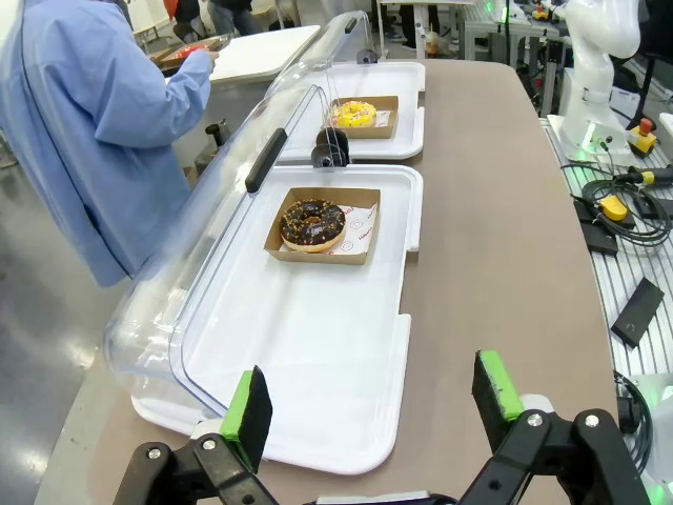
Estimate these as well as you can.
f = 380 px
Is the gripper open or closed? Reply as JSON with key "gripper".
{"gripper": "open"}
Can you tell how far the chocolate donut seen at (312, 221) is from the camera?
about 53.1 cm
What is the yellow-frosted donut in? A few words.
A small cardboard box
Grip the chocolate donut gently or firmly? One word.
Gently
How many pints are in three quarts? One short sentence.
There are six pints in three quarts.
